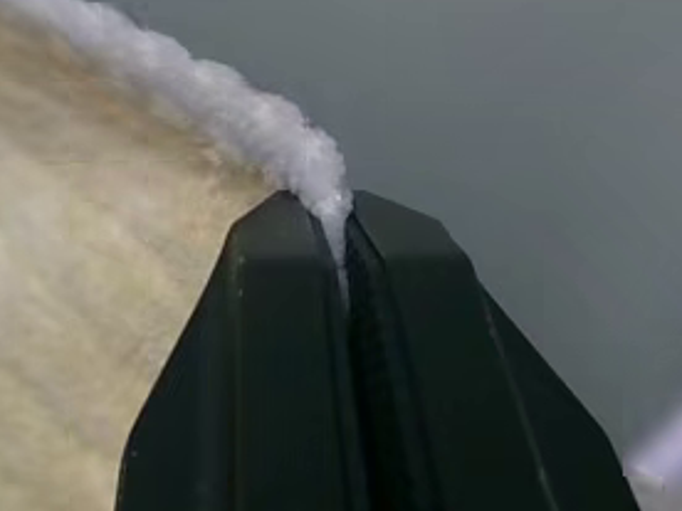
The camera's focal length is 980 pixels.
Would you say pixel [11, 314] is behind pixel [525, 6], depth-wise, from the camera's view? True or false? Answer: false
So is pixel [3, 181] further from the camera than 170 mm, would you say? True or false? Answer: false
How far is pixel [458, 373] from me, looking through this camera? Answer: 74 mm
